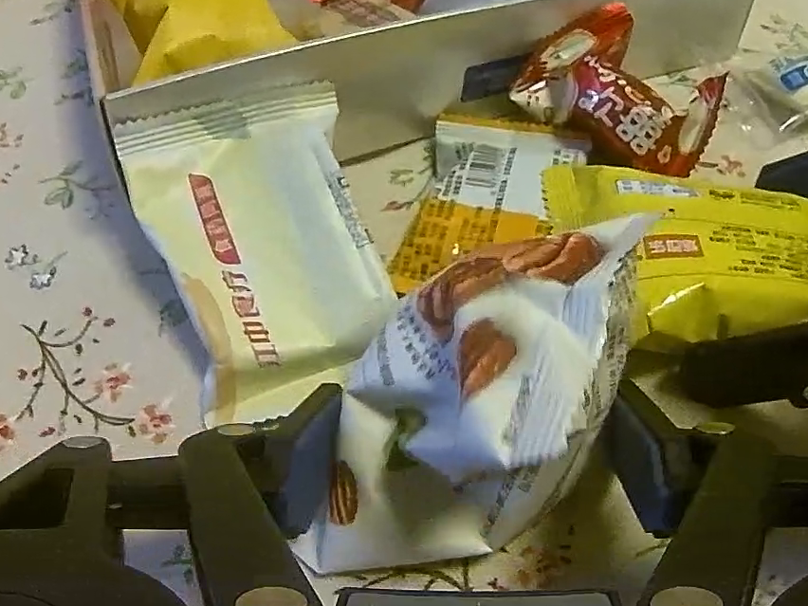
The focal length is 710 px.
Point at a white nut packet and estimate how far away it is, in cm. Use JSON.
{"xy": [234, 186], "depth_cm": 18.3}
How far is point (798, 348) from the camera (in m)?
0.138
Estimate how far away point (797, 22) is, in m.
0.333
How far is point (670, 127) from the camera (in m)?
0.206
